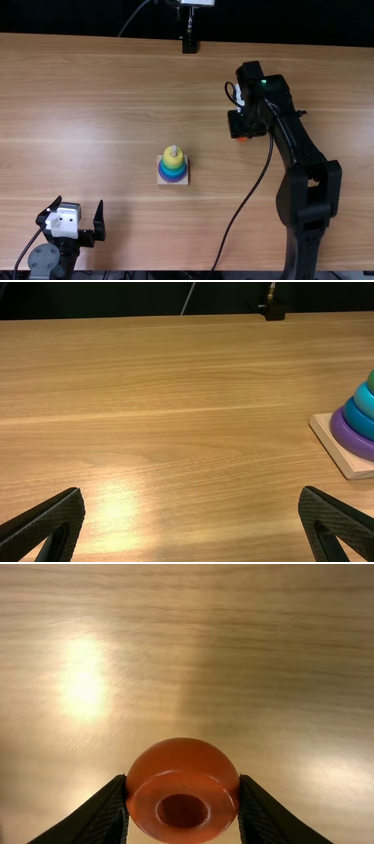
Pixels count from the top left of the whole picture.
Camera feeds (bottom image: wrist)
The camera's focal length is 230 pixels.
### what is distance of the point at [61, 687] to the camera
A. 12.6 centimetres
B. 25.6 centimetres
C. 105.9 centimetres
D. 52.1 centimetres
A

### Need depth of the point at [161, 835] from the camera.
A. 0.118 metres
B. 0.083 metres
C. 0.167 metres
B

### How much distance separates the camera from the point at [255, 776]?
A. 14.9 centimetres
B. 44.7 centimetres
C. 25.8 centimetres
A

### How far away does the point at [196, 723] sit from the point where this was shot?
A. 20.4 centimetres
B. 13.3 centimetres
B

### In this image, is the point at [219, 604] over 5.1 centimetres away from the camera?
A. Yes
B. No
A

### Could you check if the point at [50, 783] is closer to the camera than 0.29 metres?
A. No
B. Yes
B

